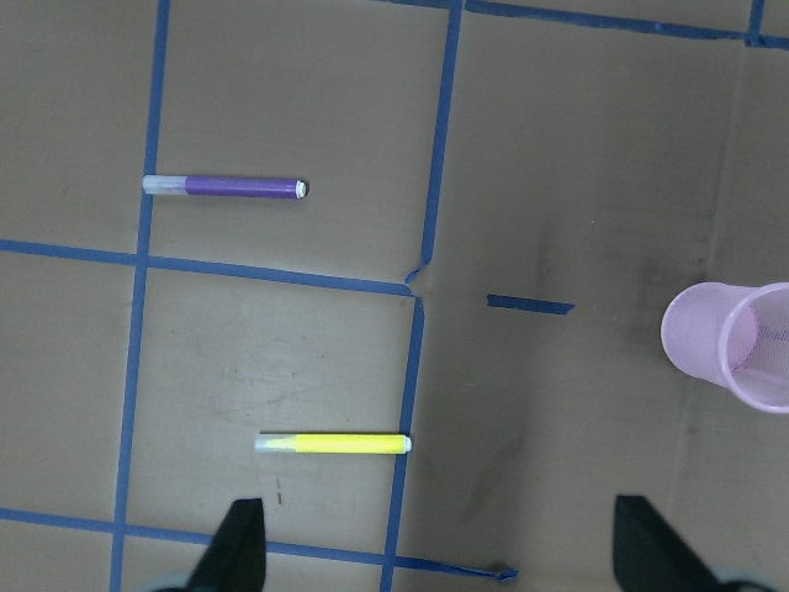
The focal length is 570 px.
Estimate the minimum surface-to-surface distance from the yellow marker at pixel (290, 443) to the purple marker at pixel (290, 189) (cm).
19.9 cm
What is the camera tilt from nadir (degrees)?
4°
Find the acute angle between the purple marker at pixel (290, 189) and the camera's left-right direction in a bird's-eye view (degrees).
2°
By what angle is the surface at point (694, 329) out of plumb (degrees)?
3°
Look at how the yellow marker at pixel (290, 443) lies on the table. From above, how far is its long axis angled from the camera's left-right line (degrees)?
1°
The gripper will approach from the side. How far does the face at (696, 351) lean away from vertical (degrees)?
3°
